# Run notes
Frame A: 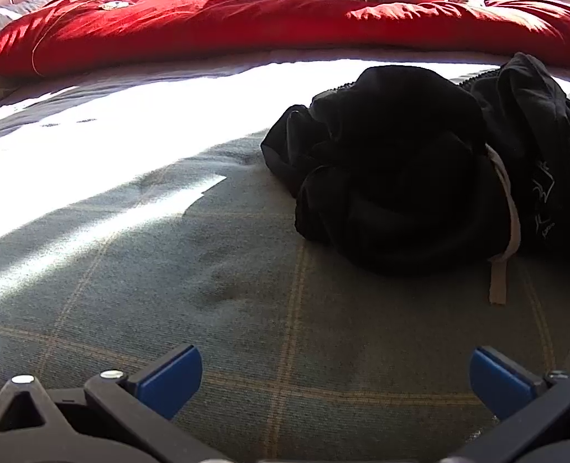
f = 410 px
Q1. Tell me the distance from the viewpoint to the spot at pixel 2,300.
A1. 275 millimeters

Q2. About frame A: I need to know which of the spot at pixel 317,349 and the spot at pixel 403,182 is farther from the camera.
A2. The spot at pixel 403,182

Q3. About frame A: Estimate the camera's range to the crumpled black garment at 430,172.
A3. 266 millimeters

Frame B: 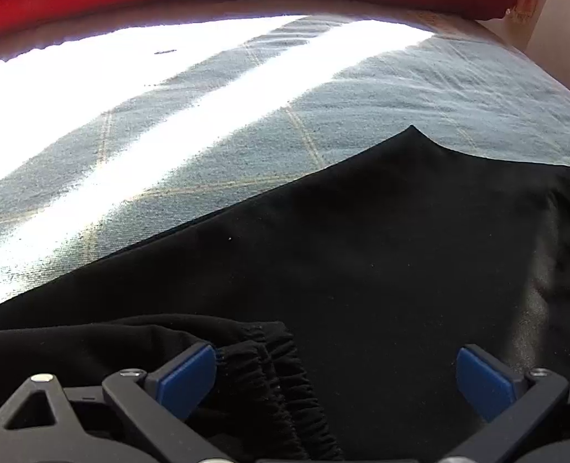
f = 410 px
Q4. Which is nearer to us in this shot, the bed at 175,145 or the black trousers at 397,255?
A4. The black trousers

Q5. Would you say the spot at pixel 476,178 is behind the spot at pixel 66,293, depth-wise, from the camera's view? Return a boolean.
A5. True

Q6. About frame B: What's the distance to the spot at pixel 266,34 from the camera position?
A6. 490 millimeters

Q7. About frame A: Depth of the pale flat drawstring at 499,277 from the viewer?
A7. 248 millimeters

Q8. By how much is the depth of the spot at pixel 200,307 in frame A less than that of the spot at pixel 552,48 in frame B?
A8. 1159 millimeters

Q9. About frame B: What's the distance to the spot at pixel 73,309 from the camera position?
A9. 187 millimeters

